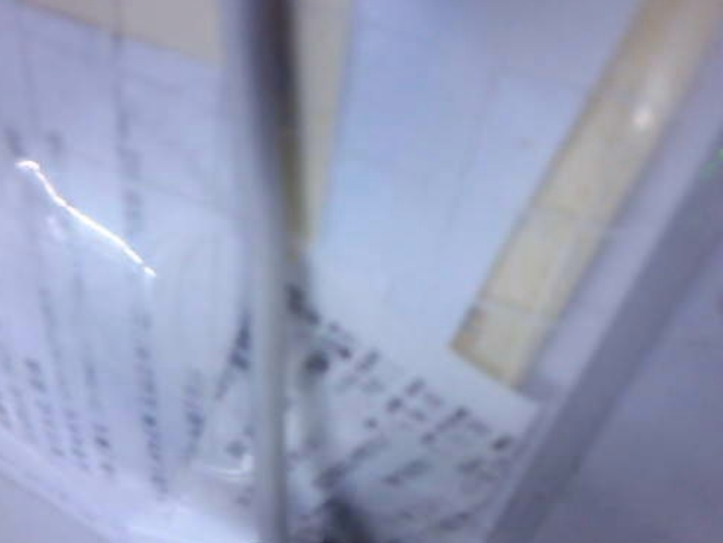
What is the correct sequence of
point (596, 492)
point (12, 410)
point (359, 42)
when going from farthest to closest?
1. point (12, 410)
2. point (596, 492)
3. point (359, 42)

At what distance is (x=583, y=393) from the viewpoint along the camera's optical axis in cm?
6.3

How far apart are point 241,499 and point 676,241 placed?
0.07 meters

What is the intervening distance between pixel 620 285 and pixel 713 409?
0.057 feet

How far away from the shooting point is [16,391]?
0.10 metres

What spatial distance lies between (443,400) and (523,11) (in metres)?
0.04

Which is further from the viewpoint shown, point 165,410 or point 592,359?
point 165,410

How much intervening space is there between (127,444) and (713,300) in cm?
7.5

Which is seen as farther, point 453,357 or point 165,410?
point 165,410

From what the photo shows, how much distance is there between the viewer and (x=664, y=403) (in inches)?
2.51

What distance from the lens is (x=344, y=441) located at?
75mm

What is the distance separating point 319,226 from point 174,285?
0.78 inches

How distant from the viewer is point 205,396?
0.258 feet

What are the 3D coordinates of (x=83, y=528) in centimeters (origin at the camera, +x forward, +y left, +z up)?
(12.9, 5.4, -5.0)

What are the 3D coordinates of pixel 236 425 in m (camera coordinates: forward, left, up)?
(0.080, 0.015, -0.018)

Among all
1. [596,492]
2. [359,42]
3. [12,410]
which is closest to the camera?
[359,42]

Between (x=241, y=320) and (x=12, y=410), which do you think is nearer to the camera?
(x=241, y=320)

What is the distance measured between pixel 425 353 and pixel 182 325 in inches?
1.07

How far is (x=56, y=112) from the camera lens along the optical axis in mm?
63

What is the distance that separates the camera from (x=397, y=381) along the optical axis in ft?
0.22

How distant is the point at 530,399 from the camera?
0.06 metres

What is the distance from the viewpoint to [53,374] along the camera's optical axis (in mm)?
89

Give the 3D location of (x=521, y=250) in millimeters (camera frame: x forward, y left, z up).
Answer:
(54, -13, 2)
